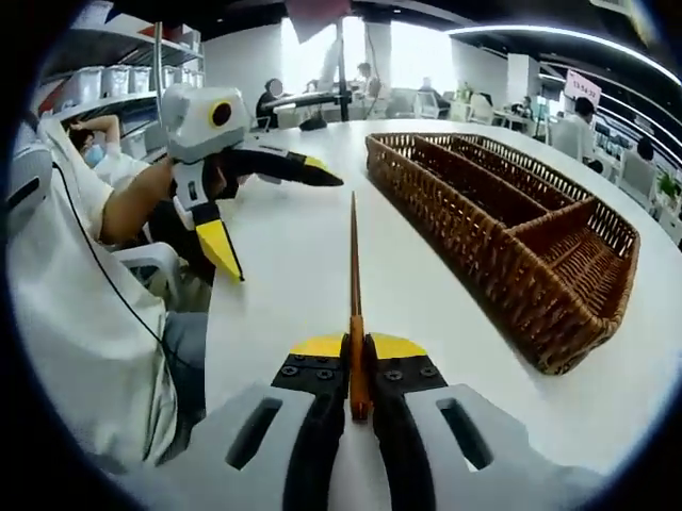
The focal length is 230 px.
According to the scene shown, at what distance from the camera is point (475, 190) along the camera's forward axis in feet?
0.735

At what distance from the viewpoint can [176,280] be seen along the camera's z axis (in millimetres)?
403

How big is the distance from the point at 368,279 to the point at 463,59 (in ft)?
15.488

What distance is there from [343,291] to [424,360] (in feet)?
0.275

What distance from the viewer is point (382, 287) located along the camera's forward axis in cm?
15.5

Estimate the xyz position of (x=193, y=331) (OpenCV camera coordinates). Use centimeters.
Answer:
(-28.4, 16.6, 30.2)

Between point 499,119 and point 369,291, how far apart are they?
3.508 m

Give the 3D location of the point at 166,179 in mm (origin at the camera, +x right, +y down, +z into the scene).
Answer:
(-202, -64, 177)

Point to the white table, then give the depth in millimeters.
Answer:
(277, 287), 157 millimeters

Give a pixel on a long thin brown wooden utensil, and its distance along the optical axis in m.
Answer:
(354, 250), 0.186 m

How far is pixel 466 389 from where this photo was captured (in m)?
0.056

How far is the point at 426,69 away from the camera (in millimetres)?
2882

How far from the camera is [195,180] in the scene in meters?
0.156

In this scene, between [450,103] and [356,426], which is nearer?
[356,426]

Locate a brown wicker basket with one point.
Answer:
(554, 319)

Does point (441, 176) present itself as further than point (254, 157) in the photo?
Yes

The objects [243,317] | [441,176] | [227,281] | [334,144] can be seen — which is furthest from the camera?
[334,144]

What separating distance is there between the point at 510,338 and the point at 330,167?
0.329m

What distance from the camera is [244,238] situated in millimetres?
206

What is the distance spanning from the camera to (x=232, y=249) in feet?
0.463
